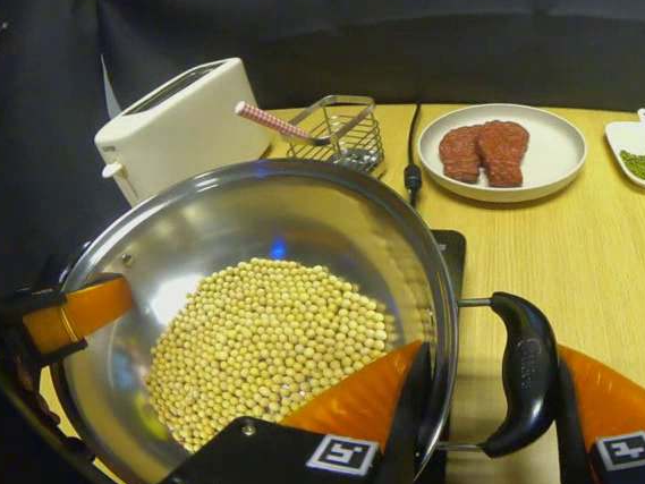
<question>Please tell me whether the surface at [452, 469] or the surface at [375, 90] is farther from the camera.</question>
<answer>Between the surface at [452, 469] and the surface at [375, 90], the one lying at greater depth is the surface at [375, 90].</answer>
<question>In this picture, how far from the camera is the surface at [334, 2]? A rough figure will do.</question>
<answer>The surface at [334, 2] lies at roughly 451 mm from the camera.</answer>
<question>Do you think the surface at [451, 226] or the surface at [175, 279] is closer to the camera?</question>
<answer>Between the surface at [451, 226] and the surface at [175, 279], the lens is nearest to the surface at [175, 279].</answer>
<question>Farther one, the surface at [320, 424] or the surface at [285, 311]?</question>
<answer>Comparing the surface at [285, 311] and the surface at [320, 424], the more distant object is the surface at [285, 311].</answer>
